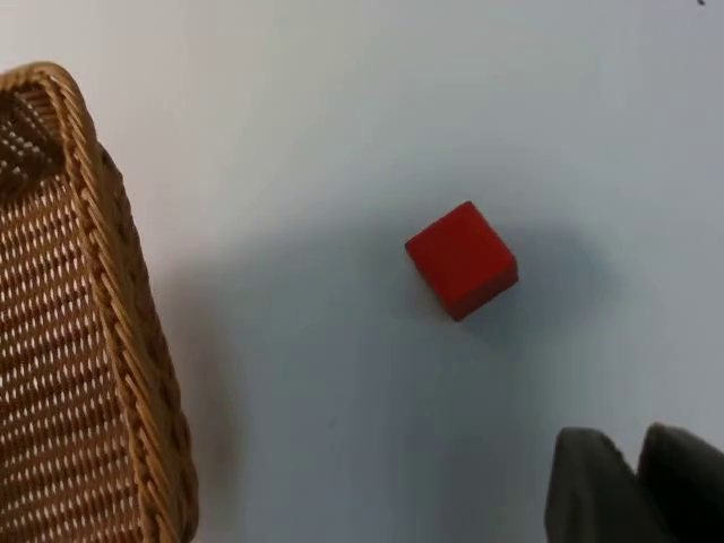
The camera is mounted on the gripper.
Does the right side of the frame lie nearer to the basket at x=96, y=466 than the left side does?
no

Of the right or left border of the picture, which does the basket at x=96, y=466 sit nearer to?
left

